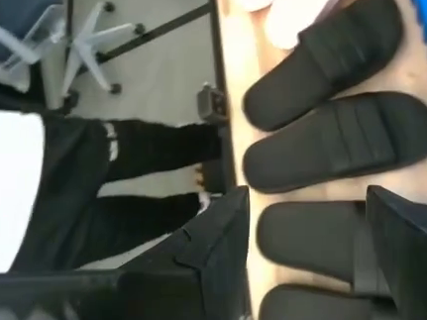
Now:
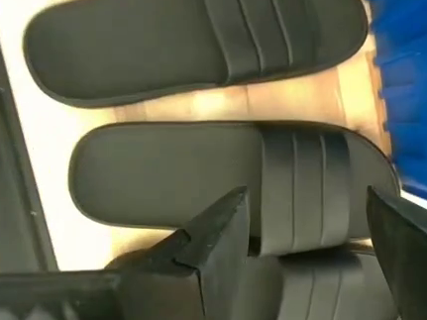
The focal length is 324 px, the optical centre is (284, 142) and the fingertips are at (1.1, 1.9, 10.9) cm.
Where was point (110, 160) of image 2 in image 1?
[275, 223]
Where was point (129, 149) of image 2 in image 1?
[285, 217]
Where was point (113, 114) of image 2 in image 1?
[280, 197]
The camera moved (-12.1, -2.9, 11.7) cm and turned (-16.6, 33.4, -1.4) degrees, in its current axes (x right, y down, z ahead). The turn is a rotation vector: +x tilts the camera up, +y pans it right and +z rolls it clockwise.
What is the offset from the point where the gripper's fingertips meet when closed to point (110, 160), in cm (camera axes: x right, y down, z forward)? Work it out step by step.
Same point in image 1: (275, 223)
Lens distortion: small
Corrected for the turn = (275, 223) rotated by (16.6, -33.4, 1.4) degrees = (59, 129)
Parallax in x = 59 - 110 = -51 px
Pixels from centre = 59 - 284 = -225 px
Depth = (focal length × move right - pixels from centre × move ahead) / parallax = (324 × (-12.1) - (-225) × 11.7) / (-51) = (-3920.4 - (-2632.5)) / (-51) = -1287.9 / (-51) = 25.3 cm
Right of the camera = (x - centre x) × depth / focal length = (110 - 284) × 25.3 / 324 = -13.6 cm
Down from the camera = (y - centre y) × depth / focal length = (160 - 142) × 25.3 / 324 = 1.4 cm
From the fingertips = (right, down, depth) - fingertips = (-13.6, 1.4, 25.3) - (1.1, 1.9, 10.9) = (-14.7, -0.5, 14.4) cm
Between the fingers? no
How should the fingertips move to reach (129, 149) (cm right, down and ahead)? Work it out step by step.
Same point in image 1: (285, 217)
Lens distortion: small
Corrected for the turn = (285, 217) rotated by (16.6, -33.4, 1.4) degrees = (72, 121)
Parallax in x = 72 - 129 = -57 px
Pixels from centre = 72 - 284 = -212 px
Depth = (focal length × move right - pixels from centre × move ahead) / parallax = (324 × (-12.1) - (-212) × 11.7) / (-57) = (-3920.4 - (-2480.4)) / (-57) = -1440 / (-57) = 25.3 cm
Right of the camera = (x - centre x) × depth / focal length = (129 - 284) × 25.3 / 324 = -12.1 cm
Down from the camera = (y - centre y) × depth / focal length = (149 - 142) × 25.3 / 324 = 0.5 cm
From the fingertips = (right, down, depth) - fingertips = (-12.1, 0.5, 25.3) - (1.1, 1.9, 10.9) = (-13.2, -1.4, 14.4) cm
Between the fingers? no
